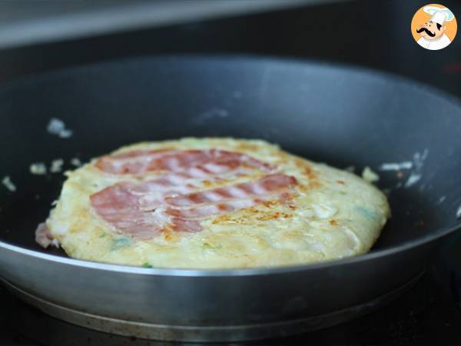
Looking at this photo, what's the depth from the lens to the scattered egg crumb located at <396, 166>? Roughly 57.7 cm.
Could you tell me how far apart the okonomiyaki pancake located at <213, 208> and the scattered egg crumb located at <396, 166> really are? It's about 13.1 cm.
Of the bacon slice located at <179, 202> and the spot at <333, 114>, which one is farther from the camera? The spot at <333, 114> is the farther one.
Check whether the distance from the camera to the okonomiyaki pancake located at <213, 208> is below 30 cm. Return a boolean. false
